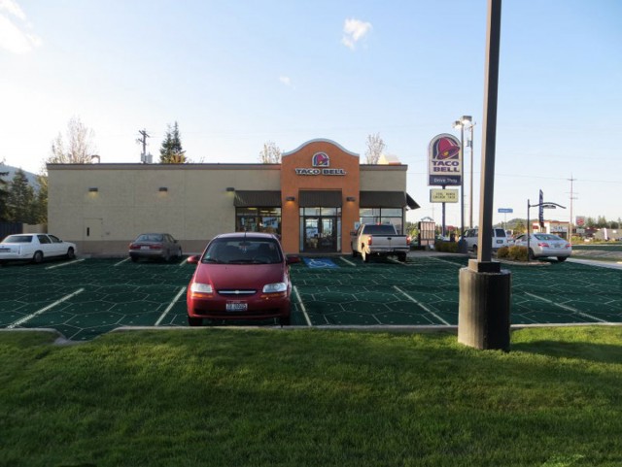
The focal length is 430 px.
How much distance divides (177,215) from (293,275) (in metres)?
15.0

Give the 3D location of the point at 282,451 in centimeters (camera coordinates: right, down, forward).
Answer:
(-21, 157, 307)

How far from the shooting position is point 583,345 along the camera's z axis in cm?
584

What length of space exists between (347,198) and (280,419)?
78.8ft

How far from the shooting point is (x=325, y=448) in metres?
3.11

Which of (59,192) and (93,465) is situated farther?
(59,192)

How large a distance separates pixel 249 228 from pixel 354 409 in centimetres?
2421

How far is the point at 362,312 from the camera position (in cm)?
898

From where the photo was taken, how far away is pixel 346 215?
89.6 feet

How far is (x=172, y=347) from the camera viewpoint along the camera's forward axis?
5.40 metres

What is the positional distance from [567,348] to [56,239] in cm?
2327

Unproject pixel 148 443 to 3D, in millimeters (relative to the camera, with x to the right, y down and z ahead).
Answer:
(-1220, 1573, 3209)

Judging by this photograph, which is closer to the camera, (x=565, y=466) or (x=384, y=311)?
(x=565, y=466)

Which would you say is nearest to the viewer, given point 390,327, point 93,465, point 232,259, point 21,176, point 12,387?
point 93,465

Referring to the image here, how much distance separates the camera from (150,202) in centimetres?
2731

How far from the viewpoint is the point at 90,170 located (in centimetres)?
2731

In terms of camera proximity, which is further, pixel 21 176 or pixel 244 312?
pixel 21 176

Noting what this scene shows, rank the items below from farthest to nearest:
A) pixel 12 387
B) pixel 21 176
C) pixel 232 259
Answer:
pixel 21 176 > pixel 232 259 > pixel 12 387

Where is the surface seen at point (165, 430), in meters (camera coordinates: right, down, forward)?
(-1.16, 1.57, 3.41)

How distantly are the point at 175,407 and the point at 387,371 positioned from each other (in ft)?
7.22

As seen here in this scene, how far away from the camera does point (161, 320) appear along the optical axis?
8.16 metres

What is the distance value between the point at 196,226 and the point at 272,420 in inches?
981

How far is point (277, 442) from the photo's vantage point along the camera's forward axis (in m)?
3.20
